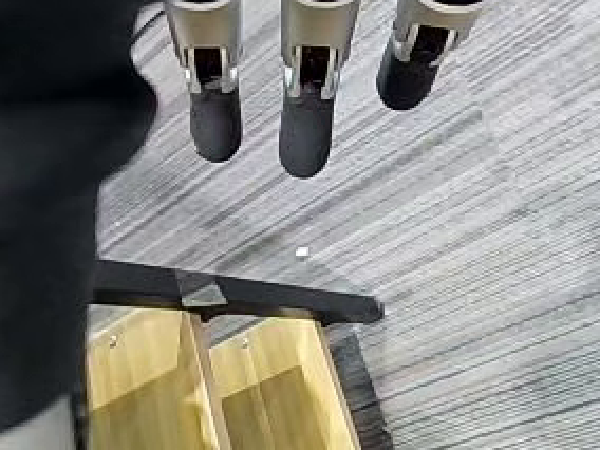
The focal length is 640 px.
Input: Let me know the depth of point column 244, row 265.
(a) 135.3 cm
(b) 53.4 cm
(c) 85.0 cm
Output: (c) 85.0 cm
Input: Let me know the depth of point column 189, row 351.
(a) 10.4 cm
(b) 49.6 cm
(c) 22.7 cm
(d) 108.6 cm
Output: (b) 49.6 cm
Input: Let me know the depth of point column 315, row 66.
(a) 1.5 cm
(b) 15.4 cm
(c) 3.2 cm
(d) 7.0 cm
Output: (b) 15.4 cm
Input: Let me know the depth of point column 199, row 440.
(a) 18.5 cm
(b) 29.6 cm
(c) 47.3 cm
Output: (c) 47.3 cm
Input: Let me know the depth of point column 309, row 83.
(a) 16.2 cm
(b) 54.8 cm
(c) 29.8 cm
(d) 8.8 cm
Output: (a) 16.2 cm
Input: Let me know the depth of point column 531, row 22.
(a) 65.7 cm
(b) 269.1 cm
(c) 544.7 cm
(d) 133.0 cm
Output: (a) 65.7 cm
